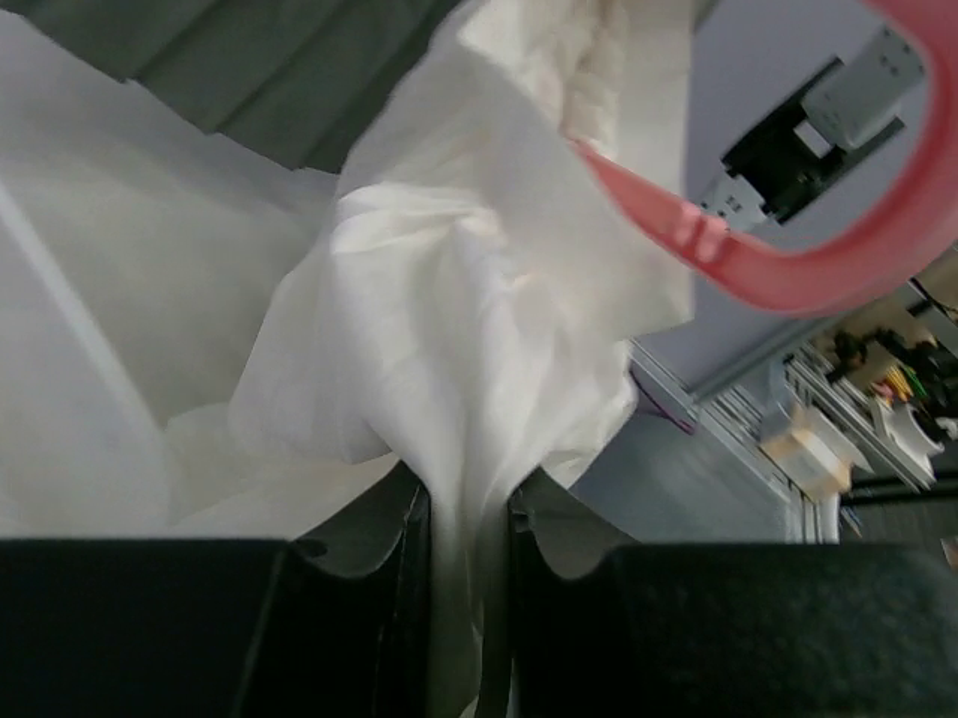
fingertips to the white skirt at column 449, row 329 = 3.6 cm
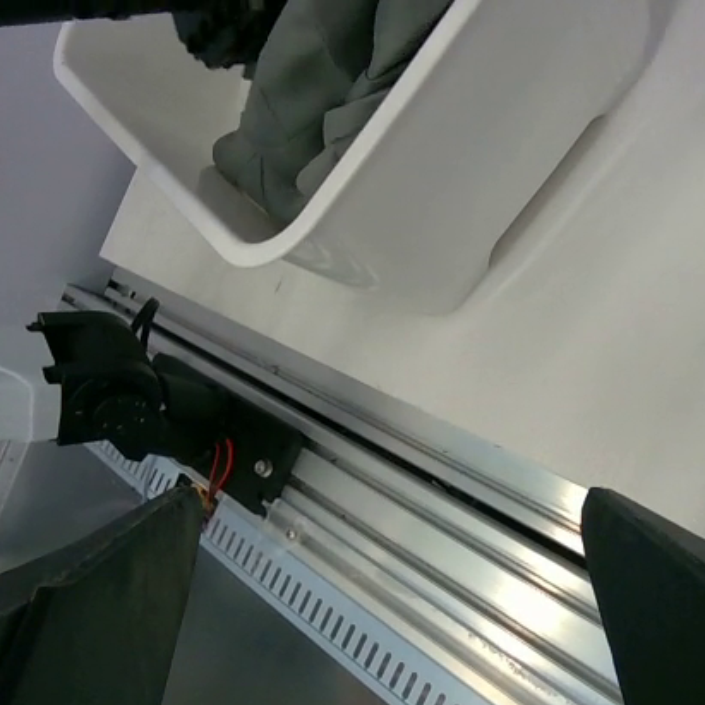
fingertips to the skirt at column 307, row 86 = 26.1 cm
